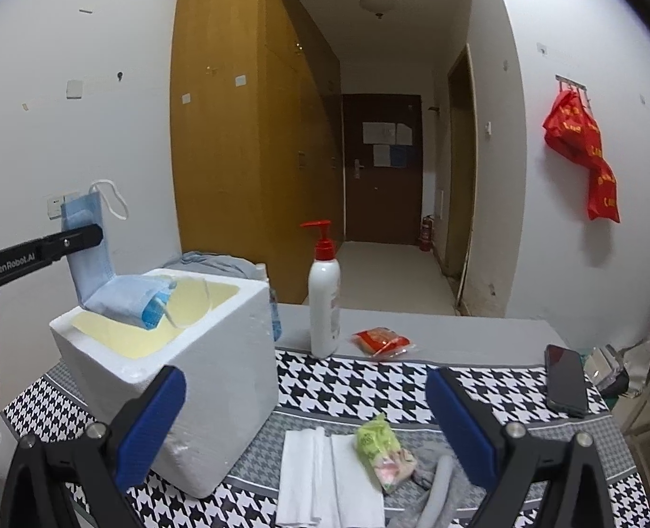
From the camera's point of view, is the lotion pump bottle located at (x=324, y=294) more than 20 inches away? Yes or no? no
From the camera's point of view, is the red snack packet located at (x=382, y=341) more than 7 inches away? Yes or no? yes
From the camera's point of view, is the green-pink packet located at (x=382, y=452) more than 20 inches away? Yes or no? no
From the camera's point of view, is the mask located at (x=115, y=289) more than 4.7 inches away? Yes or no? yes
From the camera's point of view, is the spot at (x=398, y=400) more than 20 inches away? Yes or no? no
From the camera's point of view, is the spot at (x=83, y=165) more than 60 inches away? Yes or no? no
